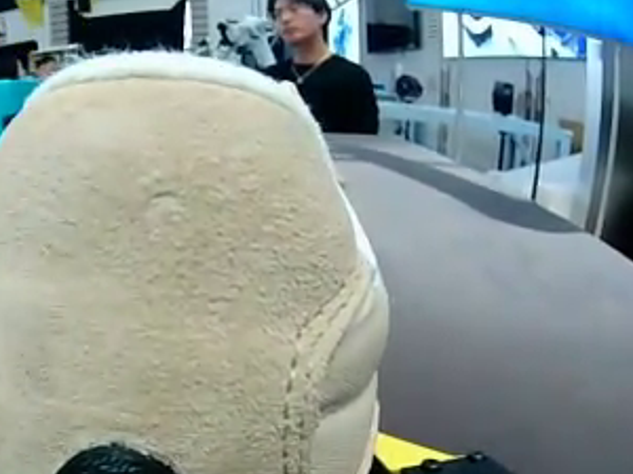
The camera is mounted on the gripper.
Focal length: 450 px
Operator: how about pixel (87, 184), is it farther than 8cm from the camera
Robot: No.
